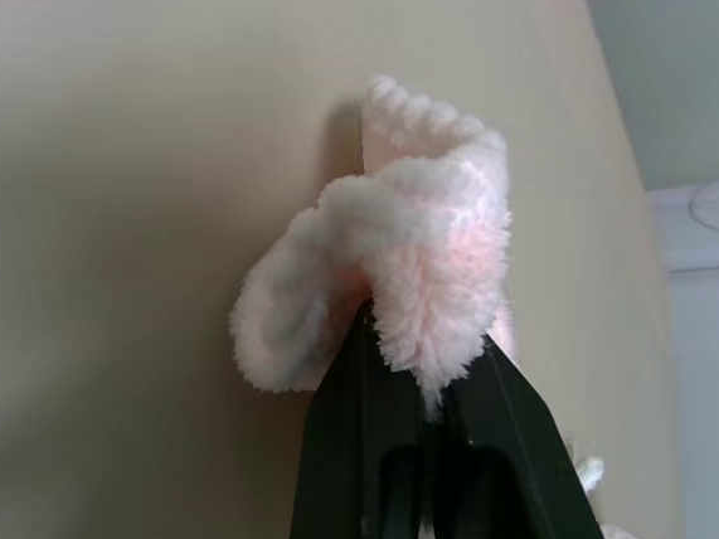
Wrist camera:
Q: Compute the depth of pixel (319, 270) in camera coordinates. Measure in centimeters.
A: It's about 7.1 cm away.
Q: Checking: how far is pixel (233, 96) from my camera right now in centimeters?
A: I'd estimate 9.6 cm.
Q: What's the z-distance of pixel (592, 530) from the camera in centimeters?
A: 5.6 cm from the camera.
